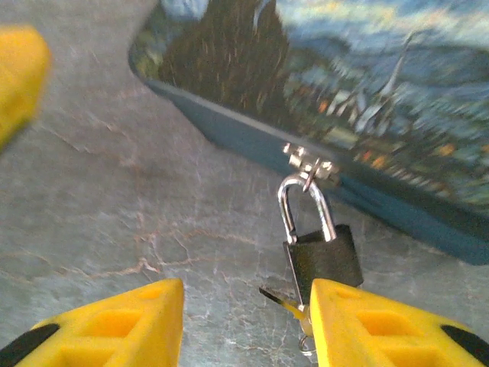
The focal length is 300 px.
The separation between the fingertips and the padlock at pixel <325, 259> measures 4.7 centimeters.
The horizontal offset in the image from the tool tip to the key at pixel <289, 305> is 2.0 centimeters to the right.
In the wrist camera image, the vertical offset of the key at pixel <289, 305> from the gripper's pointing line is 4.5 centimeters down.
